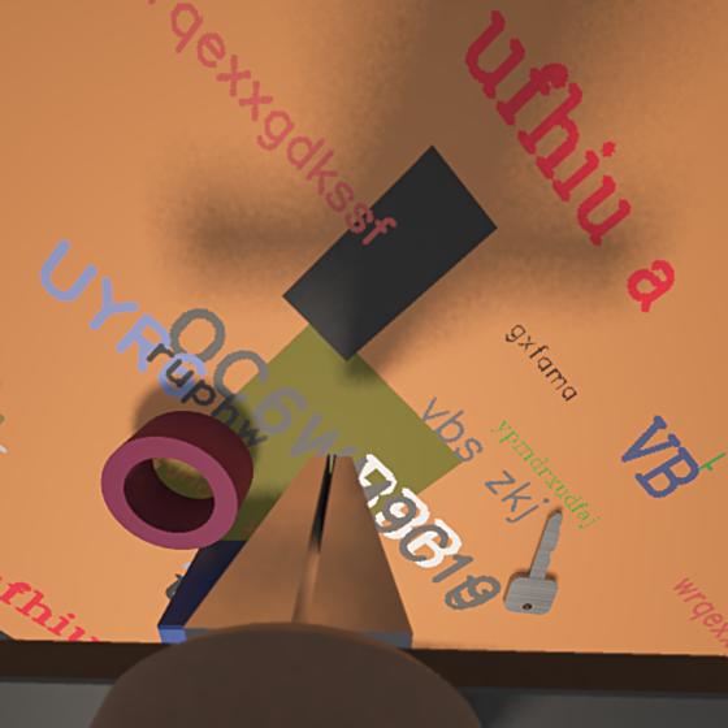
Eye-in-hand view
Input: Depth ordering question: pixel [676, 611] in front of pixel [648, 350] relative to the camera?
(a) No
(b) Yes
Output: (a) No
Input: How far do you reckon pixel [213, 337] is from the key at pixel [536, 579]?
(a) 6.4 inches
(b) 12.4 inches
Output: (a) 6.4 inches
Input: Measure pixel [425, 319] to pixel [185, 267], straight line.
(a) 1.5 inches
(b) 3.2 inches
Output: (b) 3.2 inches
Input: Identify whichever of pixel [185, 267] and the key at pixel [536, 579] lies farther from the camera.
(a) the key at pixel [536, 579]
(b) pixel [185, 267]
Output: (a) the key at pixel [536, 579]
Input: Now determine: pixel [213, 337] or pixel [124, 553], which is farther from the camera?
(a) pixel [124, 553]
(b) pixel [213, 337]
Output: (a) pixel [124, 553]
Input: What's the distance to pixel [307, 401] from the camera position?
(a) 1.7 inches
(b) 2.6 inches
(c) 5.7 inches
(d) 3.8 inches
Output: (c) 5.7 inches
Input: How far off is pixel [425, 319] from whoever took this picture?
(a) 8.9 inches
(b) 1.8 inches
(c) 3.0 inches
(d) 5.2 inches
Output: (d) 5.2 inches
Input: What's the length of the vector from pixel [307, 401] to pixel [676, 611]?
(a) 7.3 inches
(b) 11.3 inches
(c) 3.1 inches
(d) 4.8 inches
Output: (a) 7.3 inches
